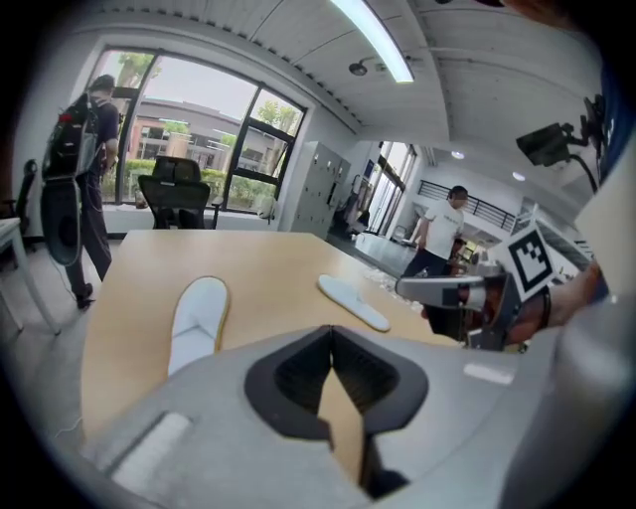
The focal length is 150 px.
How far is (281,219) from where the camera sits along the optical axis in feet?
8.303

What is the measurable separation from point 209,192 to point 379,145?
4.290m

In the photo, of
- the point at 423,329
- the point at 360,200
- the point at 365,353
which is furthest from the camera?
the point at 360,200

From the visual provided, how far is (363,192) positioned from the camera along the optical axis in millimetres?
3255

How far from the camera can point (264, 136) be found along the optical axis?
1998 millimetres

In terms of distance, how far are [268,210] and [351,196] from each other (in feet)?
6.042

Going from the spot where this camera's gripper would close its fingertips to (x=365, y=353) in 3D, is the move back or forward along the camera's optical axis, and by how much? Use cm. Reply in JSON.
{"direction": "back", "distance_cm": 3.1}

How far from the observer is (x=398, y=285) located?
17.5cm

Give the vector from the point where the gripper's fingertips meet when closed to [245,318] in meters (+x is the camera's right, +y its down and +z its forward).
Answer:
(-0.164, 0.080, 0.156)

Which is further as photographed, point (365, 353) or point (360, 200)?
point (360, 200)

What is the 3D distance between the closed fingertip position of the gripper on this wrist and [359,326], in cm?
28.8

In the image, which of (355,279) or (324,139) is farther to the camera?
(324,139)

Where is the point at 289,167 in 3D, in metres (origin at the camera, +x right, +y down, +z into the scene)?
(-0.598, -1.489, 2.387)

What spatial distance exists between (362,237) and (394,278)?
3.983 m

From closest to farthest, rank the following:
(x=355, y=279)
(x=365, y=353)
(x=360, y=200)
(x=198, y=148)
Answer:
(x=365, y=353) < (x=355, y=279) < (x=198, y=148) < (x=360, y=200)

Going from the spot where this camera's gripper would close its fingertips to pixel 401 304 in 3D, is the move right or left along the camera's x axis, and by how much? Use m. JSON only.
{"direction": "right", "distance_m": 0.287}

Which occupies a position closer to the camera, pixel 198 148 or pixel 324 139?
pixel 198 148

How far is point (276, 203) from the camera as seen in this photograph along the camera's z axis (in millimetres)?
2520

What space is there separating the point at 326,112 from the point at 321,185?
144.2 cm

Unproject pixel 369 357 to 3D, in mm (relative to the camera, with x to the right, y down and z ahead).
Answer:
(27, 63, 77)

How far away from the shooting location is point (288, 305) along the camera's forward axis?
13.64 inches

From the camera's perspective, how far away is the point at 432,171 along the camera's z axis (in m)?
5.825

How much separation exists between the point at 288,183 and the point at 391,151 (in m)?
4.260

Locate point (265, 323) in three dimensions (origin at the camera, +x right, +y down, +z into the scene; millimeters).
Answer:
(-116, 144, 274)

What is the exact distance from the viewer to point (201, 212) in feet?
2.901

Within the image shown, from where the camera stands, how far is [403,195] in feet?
19.112

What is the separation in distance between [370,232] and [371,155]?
2911mm
